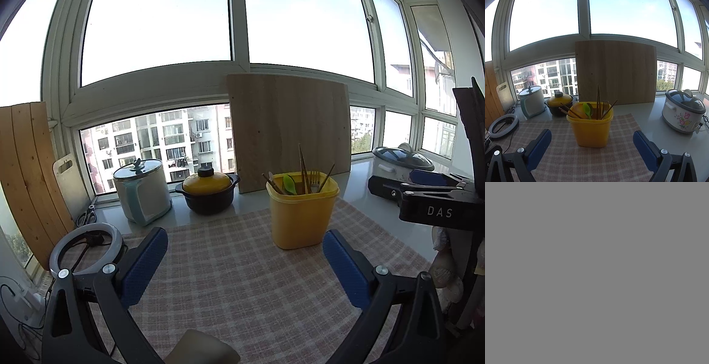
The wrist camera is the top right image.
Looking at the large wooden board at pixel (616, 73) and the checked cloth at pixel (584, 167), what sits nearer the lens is the checked cloth.
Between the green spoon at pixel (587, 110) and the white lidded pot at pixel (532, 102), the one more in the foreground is the green spoon.
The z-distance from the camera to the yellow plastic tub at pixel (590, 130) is 28cm.
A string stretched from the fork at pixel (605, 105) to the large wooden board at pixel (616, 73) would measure 30cm.
